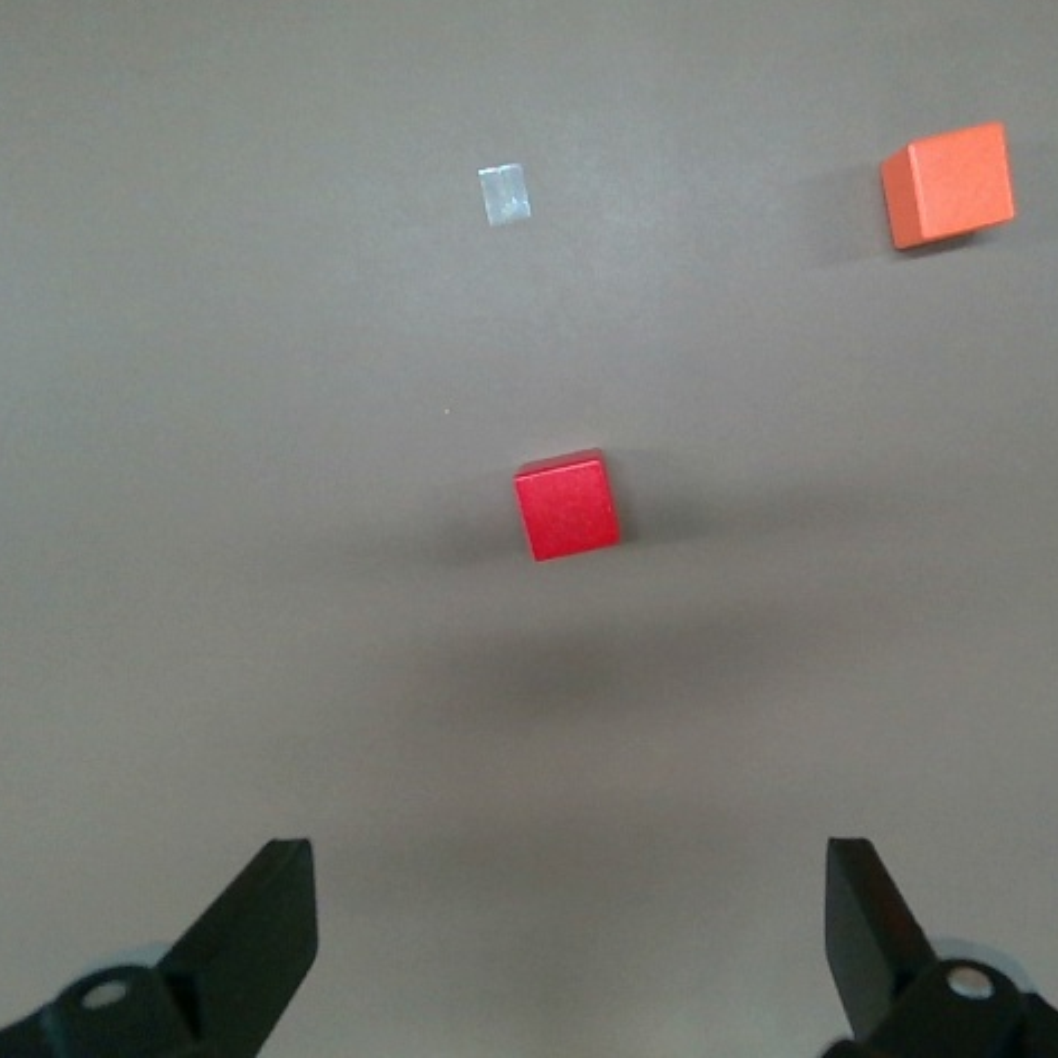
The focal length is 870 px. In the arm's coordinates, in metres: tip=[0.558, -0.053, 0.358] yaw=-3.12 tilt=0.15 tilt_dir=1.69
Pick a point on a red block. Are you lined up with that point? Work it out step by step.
Red block: at (569, 506)
Spot straight below the gripper: (598, 507)
Error right in the image ≈ -0.016 m
Error up in the image ≈ 0.000 m
Image right, in the arm's axes = (cos(yaw), sin(yaw)) = (cos(-3.12), sin(-3.12)) = (-1.000, -0.022)
Image up, in the arm's axes = (-sin(yaw), cos(yaw)) = (0.022, -1.000)
Move = error right × image right + error up × image up = -0.016 × (-1.000, -0.022) + 0.000 × (0.022, -1.000) = (0.016, 0.000) m
New position = tip + move = (0.558, -0.053) + (0.016, 0.000) = (0.574, -0.053) m
Distance to move = √(0.016² + 0.000²) = 0.016 m
Lined up (within 0.02 m)? 0.016 < 0.02, so yes
